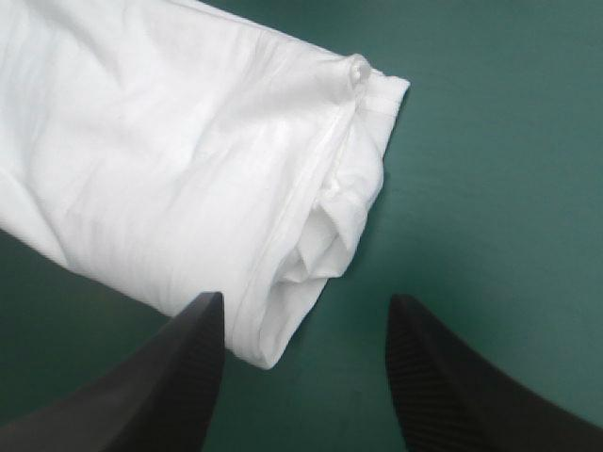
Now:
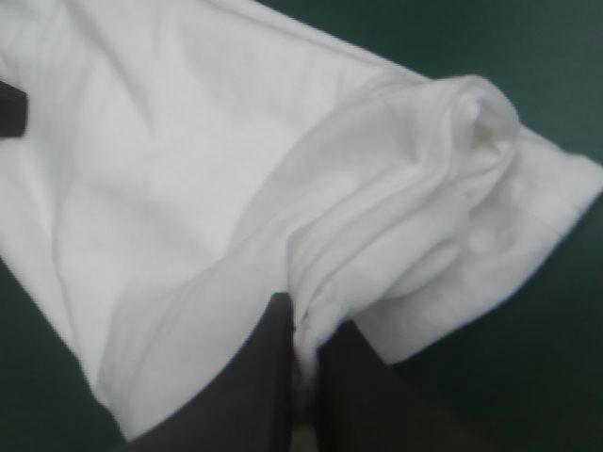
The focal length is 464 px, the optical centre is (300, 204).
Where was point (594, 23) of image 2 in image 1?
[394, 19]
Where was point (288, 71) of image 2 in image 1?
[226, 48]
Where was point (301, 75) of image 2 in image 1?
[235, 51]
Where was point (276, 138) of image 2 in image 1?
[222, 91]
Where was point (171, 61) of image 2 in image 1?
[135, 44]
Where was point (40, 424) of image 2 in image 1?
[25, 339]
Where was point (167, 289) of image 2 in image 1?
[151, 196]
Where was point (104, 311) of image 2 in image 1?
[97, 222]
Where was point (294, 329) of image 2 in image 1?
on the gripper
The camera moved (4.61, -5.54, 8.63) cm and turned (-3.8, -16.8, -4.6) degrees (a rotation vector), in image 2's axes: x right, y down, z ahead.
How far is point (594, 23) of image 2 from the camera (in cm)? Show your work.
Match in image 1: (394, 19)
Lens distortion: small
With the camera's turn undone = (394, 19) rotated by (3.8, 16.8, 4.6) degrees = (574, -27)
Disparity in y = -27 - 23 = -50 px
Pixels from centre = -27 - 204 = -231 px
Depth = (focal length * move down - pixels from centre * move ahead) / disparity = (464 * (-5.54) - (-231) * 8.63) / (-50) = (-2570.56 - (-1993.53)) / (-50) = -577.03 / (-50) = 11.5 cm
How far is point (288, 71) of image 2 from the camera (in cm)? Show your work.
Match in image 1: (226, 48)
Lens distortion: small
With the camera's turn undone = (226, 48) rotated by (3.8, 16.8, 4.6) degrees = (377, 13)
Disparity in x = 377 - 288 = 89 px
Pixels from centre = 377 - 300 = 77 px
Depth = (focal length * move right - pixels from centre * move ahead) / disparity = (464 * 4.61 - 77 * 8.63) / 89 = (2139.04 - 664.51) / 89 = 1474.53 / 89 = 16.6 cm
